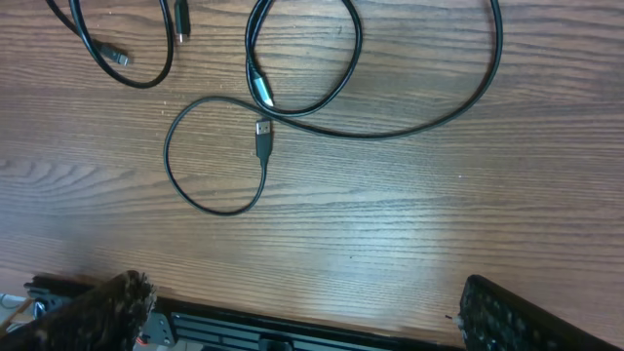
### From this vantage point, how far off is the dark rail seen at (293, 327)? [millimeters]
408

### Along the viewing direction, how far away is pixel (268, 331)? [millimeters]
408

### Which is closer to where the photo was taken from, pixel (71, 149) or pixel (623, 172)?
pixel (623, 172)

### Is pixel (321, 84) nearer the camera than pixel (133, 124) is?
Yep.

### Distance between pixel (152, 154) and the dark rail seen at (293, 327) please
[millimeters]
274

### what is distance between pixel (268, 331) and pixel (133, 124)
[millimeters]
299

